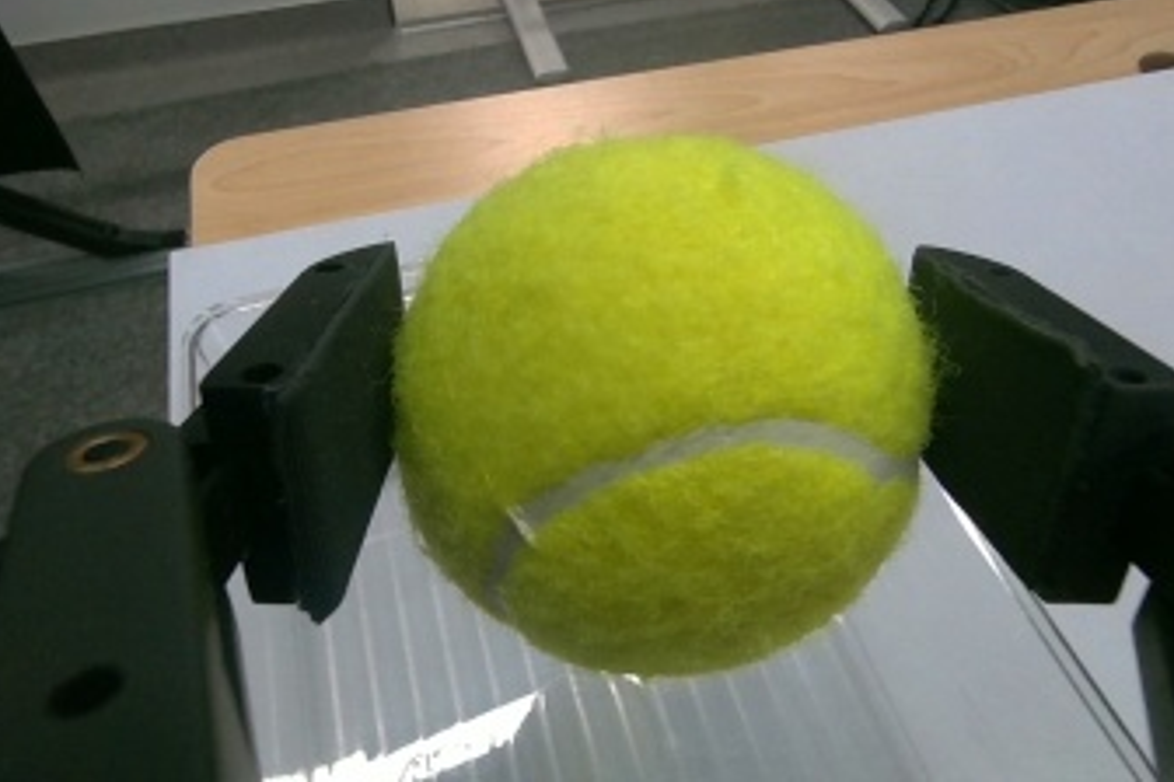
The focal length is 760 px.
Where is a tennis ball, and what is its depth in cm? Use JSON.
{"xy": [662, 382], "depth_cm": 7.8}
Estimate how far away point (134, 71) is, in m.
1.491
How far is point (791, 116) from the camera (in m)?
0.408
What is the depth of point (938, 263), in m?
0.103
